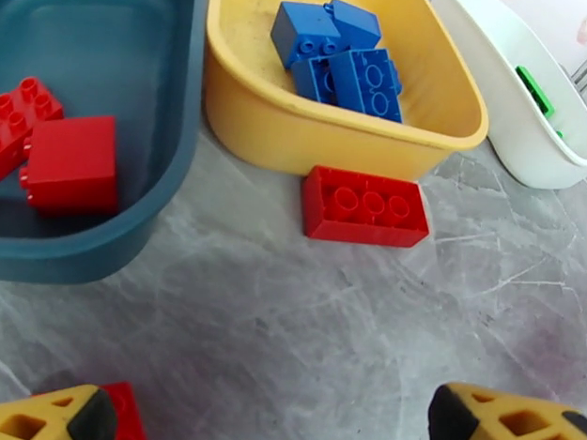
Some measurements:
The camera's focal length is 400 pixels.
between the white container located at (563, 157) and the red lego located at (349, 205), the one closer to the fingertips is the red lego.
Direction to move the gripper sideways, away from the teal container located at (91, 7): right.
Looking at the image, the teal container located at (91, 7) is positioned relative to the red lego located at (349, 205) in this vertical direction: up.
